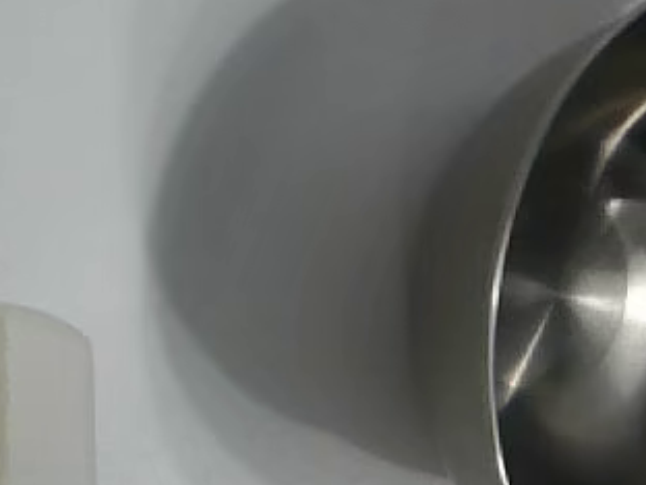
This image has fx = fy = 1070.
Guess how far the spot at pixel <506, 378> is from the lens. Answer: It's 0.374 metres away.
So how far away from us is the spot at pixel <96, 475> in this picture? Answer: The depth is 0.315 metres.
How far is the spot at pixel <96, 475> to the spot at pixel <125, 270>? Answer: I'd say 0.061 metres.
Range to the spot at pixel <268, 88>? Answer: Estimated at 0.350 metres.
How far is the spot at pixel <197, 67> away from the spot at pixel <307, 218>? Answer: Around 0.062 metres.
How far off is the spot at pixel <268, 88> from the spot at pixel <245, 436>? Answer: Looks like 0.114 metres.
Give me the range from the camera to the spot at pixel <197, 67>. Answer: Approximately 0.337 metres.
